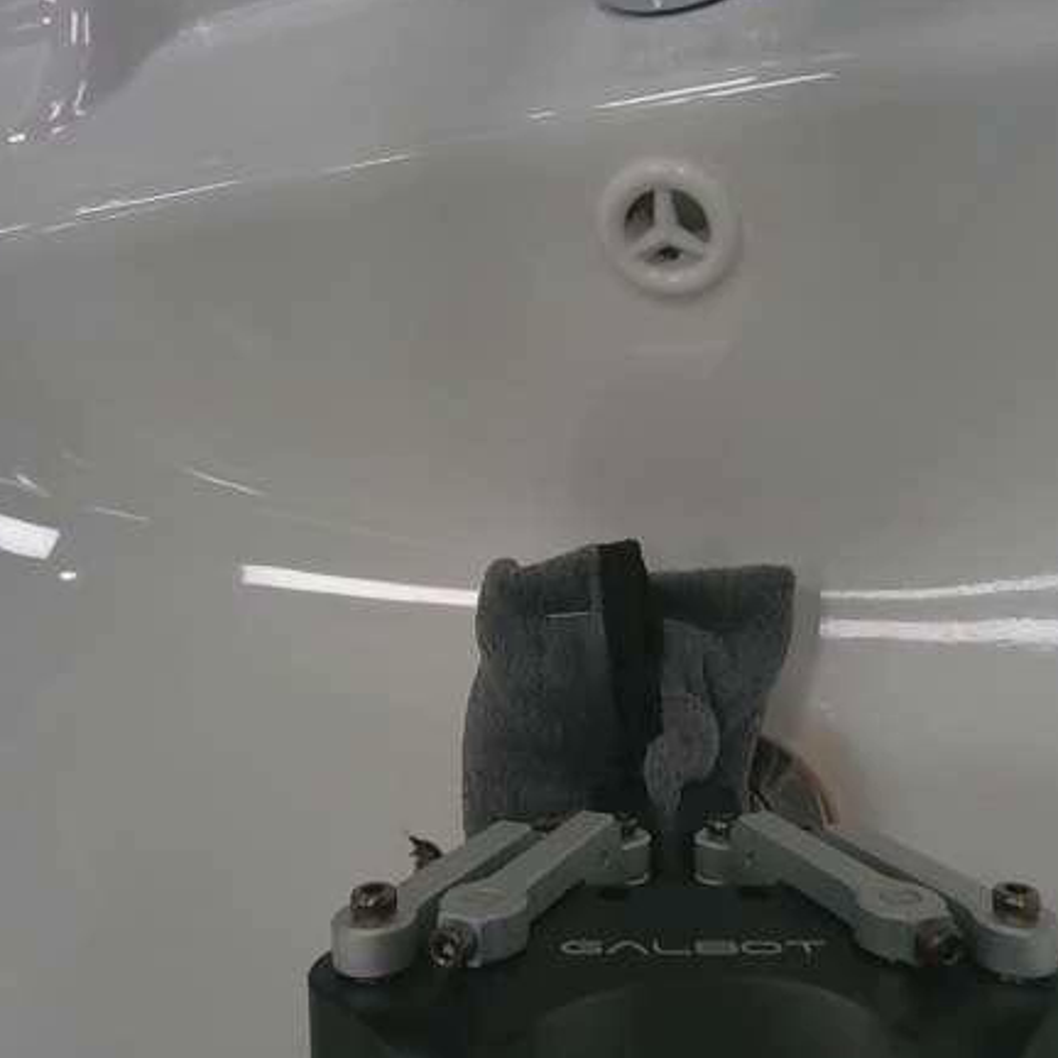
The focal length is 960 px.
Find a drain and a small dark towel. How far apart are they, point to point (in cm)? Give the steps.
Drain: pixel (664, 219), depth ≈ 18.7 cm
Small dark towel: pixel (620, 686), depth ≈ 18.3 cm
Offset across the image ≈ 9.2 cm
Depth offset = 18.7 - 18.3 = 0.4 cm
Total distance = √(offset across the image² + depth offset²) = √(9.2² + 0.4²) = 9.2 cm
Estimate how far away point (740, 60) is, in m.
0.17
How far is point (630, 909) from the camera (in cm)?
13.0
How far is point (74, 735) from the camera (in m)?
0.28
